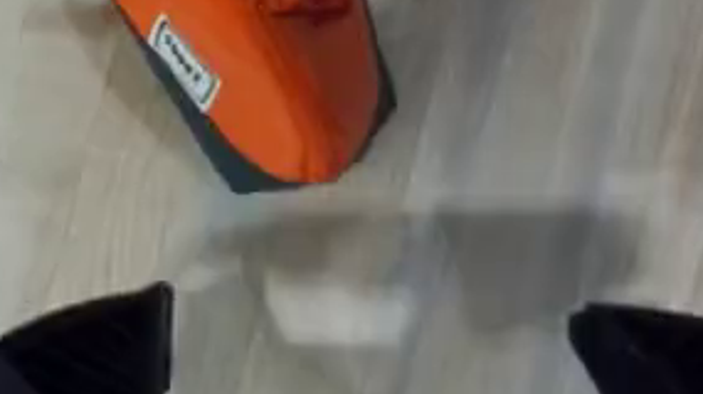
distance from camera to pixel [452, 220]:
375 mm
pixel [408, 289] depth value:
372 mm
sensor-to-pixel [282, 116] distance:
316 mm
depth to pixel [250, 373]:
368 mm
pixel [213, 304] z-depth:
372 mm
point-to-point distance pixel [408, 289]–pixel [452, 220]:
33 mm
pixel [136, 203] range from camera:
378 mm
